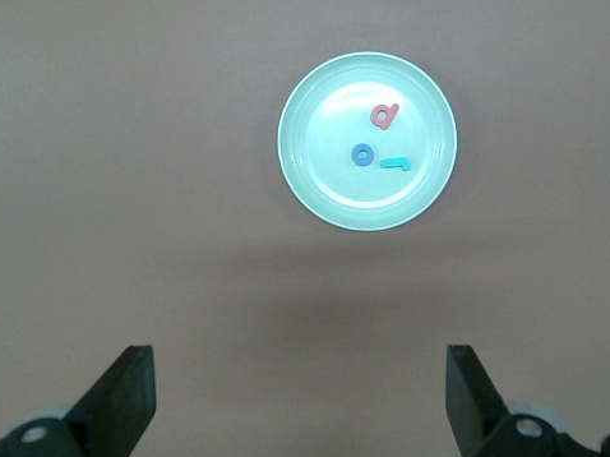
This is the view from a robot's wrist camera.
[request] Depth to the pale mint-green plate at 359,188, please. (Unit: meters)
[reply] The pale mint-green plate at 359,188 sits about 0.569 meters away.
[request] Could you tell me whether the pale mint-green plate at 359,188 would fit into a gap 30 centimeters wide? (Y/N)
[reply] Y.
